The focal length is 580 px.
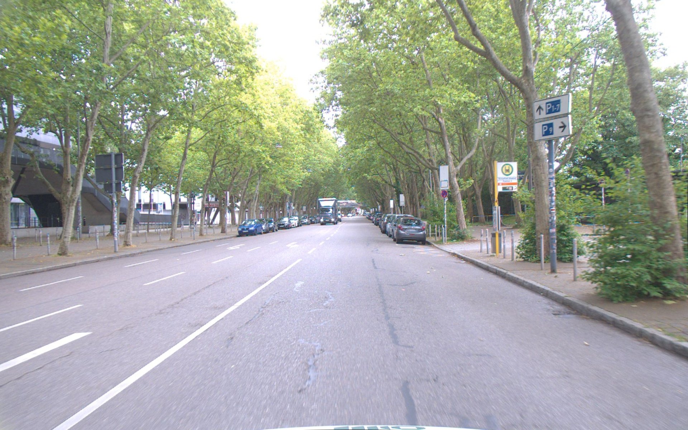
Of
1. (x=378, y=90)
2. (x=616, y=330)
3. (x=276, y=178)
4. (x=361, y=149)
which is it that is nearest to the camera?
(x=616, y=330)

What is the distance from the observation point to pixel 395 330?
311 inches

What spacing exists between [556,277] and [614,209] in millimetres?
3430

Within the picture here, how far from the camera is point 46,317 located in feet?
32.0

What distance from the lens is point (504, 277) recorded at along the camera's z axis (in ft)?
51.3

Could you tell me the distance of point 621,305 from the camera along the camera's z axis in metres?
9.52

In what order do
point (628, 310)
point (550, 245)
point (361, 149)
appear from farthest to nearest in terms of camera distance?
point (361, 149) > point (550, 245) > point (628, 310)

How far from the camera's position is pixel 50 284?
1535 centimetres

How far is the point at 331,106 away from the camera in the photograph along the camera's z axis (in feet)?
119

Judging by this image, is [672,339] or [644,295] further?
[644,295]

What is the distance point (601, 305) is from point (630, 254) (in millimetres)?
1154

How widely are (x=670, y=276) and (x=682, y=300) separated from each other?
0.42 meters

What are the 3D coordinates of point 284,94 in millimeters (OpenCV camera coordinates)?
(-6682, -11516, 59488)

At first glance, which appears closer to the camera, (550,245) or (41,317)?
(41,317)

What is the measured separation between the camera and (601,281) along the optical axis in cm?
1135

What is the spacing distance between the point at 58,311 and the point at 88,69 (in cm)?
1483

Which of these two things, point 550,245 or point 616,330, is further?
point 550,245

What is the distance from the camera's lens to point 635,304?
9.44 m

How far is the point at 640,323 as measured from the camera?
8.32 meters

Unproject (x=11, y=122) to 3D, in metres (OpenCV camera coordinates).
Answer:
(-19.12, -4.78, 32.71)

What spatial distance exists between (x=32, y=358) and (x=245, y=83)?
108 feet

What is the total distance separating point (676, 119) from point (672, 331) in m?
53.3

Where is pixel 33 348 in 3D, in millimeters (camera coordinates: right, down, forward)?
(-3959, 1629, 7234)
